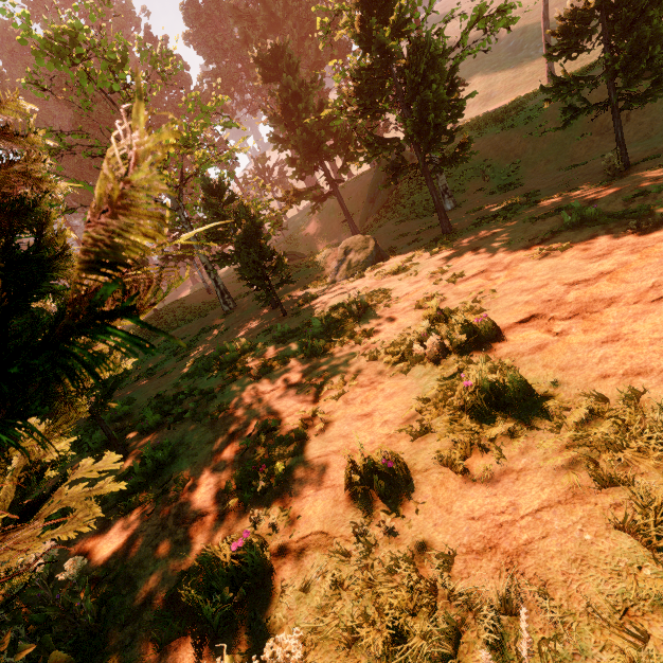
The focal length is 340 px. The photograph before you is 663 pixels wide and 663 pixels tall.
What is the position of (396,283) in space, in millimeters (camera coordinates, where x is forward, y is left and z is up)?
(10262, -1972, 1459)

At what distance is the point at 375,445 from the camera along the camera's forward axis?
13.3 ft

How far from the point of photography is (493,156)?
20.2 m

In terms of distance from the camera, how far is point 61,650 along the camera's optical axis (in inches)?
114

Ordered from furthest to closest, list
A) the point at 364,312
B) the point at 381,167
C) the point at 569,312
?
1. the point at 381,167
2. the point at 364,312
3. the point at 569,312

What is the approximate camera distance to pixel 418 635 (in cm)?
213

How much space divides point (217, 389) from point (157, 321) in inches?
928

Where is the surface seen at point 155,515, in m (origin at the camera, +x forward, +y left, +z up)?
(4.65, 2.43, -2.53)

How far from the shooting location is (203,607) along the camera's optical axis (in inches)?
119

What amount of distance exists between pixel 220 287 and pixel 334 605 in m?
18.4

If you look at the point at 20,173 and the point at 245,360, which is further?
the point at 245,360

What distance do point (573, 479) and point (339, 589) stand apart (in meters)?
2.00

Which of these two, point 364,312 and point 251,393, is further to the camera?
point 364,312

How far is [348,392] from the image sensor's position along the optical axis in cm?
552

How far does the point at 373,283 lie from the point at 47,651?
34.6 ft

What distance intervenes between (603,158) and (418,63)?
29.3 ft

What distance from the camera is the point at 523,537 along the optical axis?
2399mm

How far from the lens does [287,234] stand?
1576 inches

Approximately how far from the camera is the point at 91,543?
4.63 m

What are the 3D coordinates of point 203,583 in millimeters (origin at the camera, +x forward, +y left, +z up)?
(3212, 1211, -2388)

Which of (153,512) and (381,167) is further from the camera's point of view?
(381,167)

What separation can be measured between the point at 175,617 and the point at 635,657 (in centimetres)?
336

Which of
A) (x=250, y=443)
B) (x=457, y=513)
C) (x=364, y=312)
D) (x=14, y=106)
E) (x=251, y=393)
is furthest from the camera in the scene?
(x=364, y=312)
